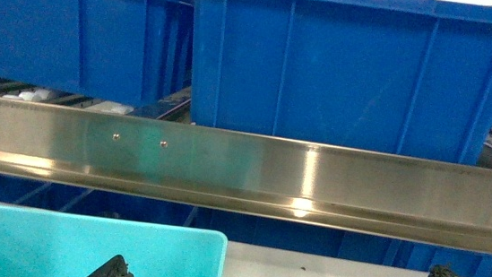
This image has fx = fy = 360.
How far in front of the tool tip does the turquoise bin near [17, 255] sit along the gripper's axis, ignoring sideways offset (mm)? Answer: 227 millimetres in the pointing direction.
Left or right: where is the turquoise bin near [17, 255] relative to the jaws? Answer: Left, I think.
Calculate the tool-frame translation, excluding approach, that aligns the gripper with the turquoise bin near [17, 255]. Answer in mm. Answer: It's 270 millimetres left and 197 millimetres down.
